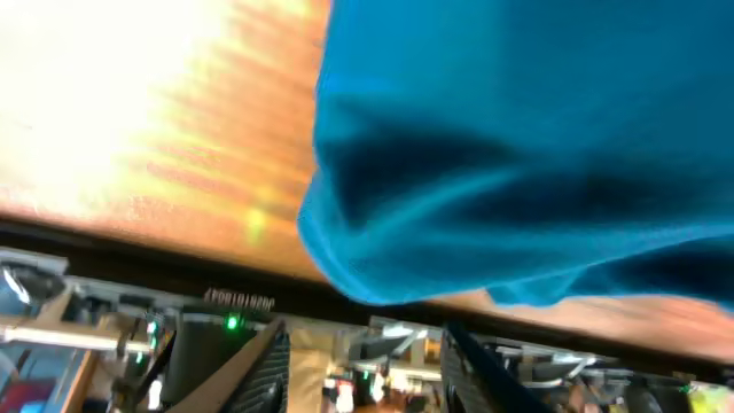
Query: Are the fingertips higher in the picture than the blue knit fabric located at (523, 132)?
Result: no
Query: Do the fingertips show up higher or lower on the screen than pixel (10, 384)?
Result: higher
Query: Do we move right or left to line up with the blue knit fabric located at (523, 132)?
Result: right
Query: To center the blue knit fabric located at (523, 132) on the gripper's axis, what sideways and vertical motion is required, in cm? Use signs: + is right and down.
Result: 4.3, -4.7
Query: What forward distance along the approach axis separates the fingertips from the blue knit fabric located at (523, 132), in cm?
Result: 2.7
